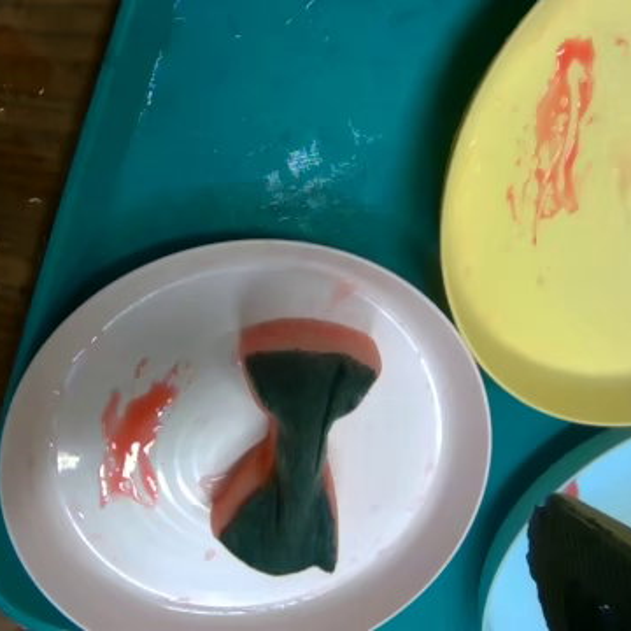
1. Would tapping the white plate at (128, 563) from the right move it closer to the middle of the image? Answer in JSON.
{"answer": "no"}
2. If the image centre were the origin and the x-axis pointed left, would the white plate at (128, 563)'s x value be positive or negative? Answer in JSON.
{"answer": "positive"}
